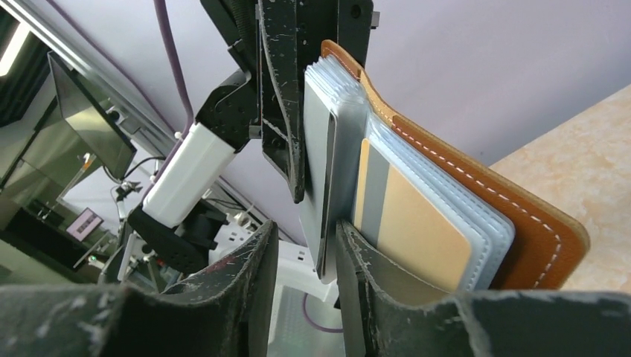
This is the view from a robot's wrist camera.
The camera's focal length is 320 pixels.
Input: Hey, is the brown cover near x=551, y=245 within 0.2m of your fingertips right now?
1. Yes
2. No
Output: 1.
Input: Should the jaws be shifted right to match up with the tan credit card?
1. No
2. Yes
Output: 2.
